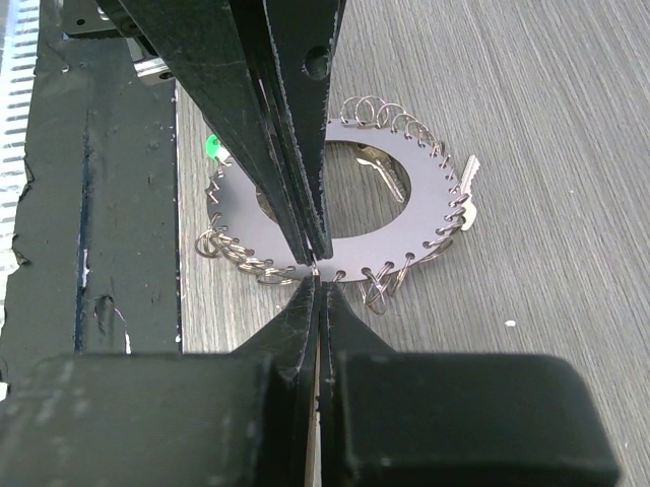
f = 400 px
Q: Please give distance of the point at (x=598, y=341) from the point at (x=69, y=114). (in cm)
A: 37 cm
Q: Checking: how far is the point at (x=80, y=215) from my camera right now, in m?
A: 0.25 m
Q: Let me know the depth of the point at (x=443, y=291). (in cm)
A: 23 cm
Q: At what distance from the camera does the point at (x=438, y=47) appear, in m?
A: 0.29 m
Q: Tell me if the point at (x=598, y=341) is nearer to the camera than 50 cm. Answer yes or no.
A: Yes
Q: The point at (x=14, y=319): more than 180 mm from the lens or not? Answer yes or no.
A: Yes
